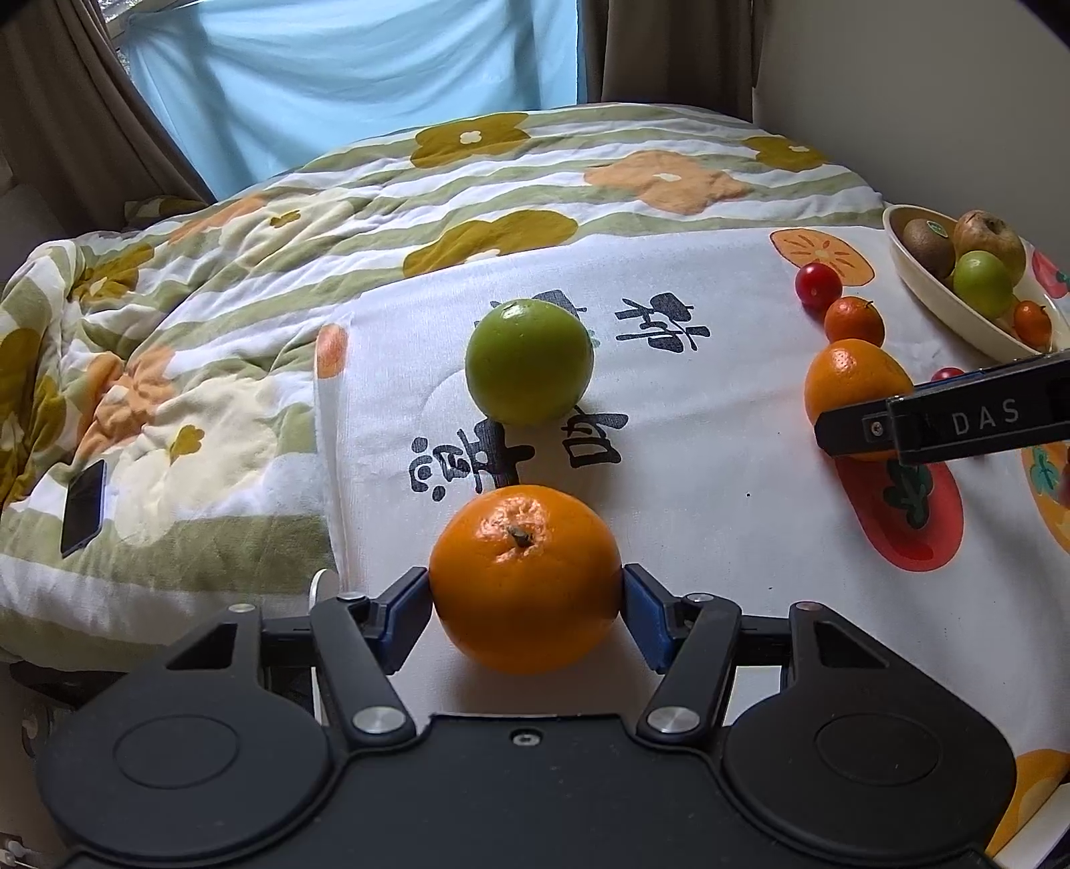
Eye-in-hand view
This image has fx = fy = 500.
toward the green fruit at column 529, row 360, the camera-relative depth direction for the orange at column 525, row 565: farther
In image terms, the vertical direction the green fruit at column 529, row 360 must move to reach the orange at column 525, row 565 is down.
